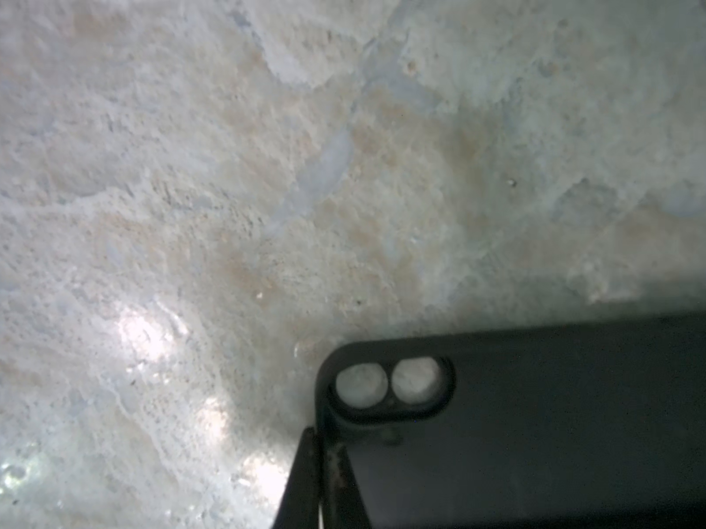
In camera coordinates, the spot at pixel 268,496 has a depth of 0.096 m.
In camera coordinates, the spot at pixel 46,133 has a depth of 0.075 m.
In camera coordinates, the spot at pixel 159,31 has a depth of 0.078 m.
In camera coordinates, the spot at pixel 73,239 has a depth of 0.079 m.
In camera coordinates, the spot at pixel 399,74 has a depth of 0.089 m.
